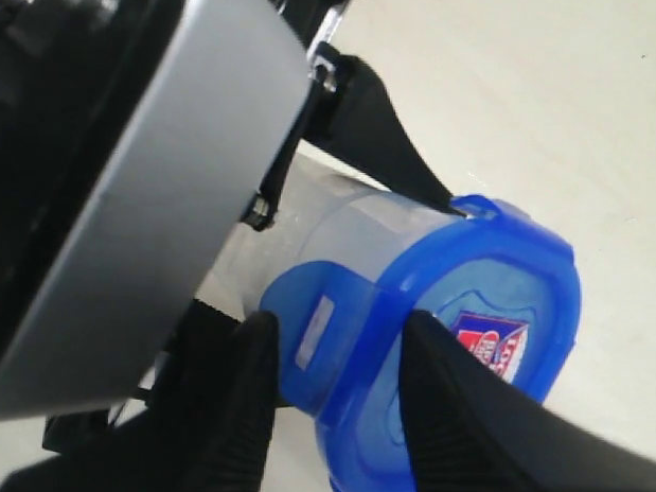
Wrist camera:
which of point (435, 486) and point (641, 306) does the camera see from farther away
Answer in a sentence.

Measured from the camera, the farther of point (435, 486) and point (641, 306) is point (641, 306).

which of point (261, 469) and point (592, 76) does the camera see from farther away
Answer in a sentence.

Measured from the camera, the farther of point (261, 469) and point (592, 76) is point (592, 76).

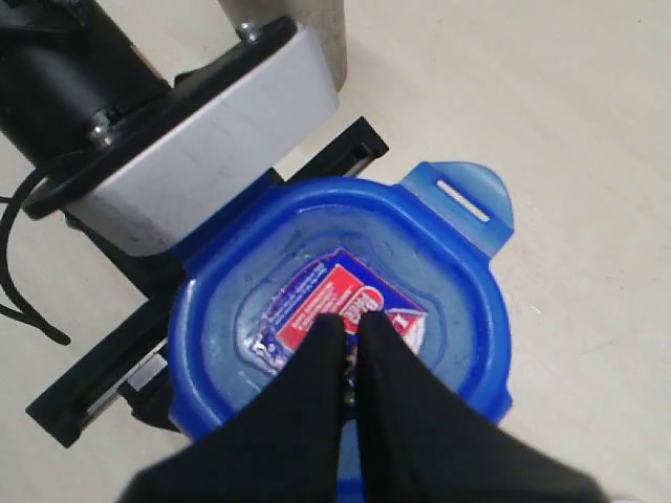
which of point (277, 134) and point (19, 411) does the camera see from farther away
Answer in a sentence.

Measured from the camera, the farther of point (277, 134) and point (19, 411) is point (19, 411).

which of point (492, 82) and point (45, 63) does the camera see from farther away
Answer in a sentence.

Measured from the camera, the farther of point (492, 82) and point (45, 63) is point (492, 82).

